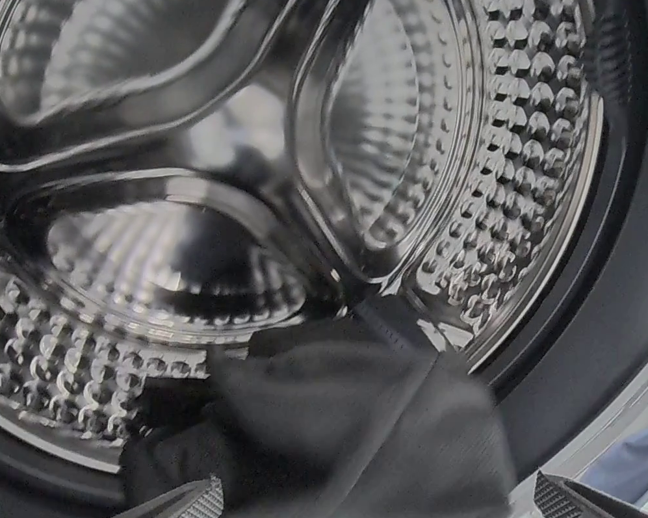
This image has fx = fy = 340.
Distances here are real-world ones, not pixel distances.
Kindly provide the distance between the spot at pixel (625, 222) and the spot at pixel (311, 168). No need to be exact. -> The distance is about 11 in.
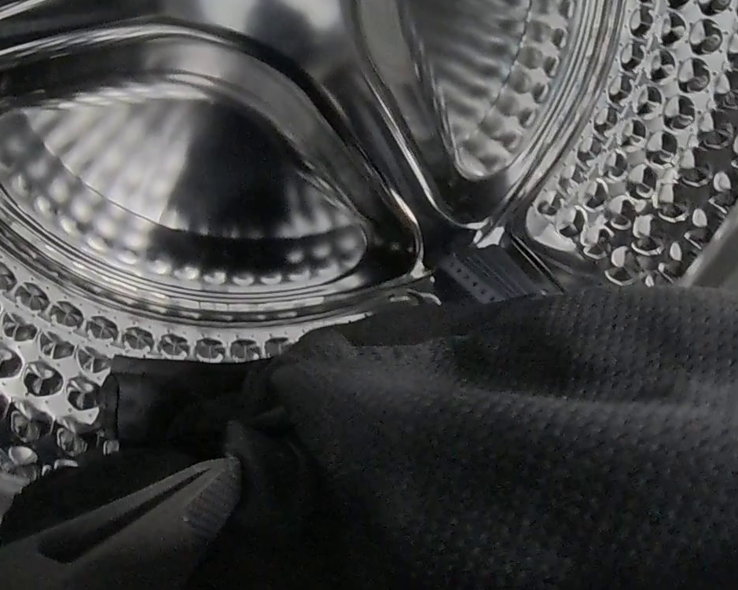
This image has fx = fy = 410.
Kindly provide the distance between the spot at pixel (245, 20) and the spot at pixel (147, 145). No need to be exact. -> The distance is about 4 in.
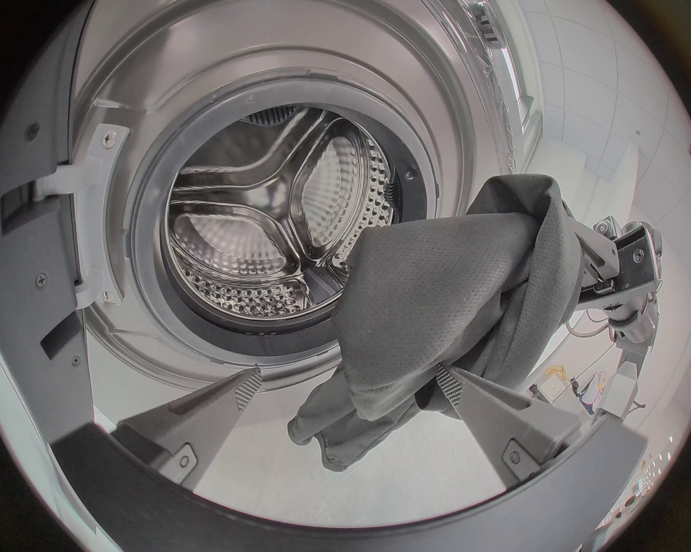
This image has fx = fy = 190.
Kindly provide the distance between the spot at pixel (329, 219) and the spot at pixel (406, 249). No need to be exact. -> The distance is about 18 in.
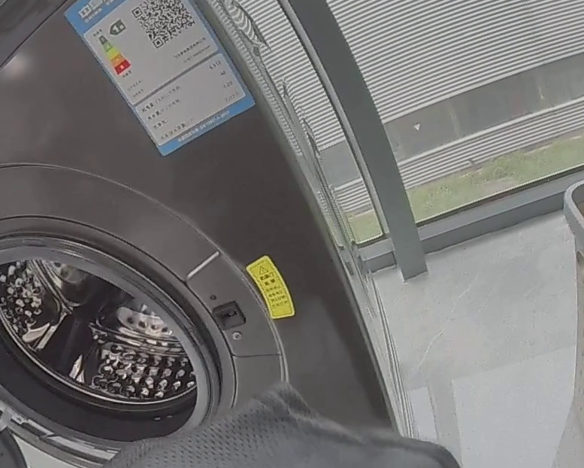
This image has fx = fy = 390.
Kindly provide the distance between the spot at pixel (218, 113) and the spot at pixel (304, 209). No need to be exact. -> The distance is about 3 in.
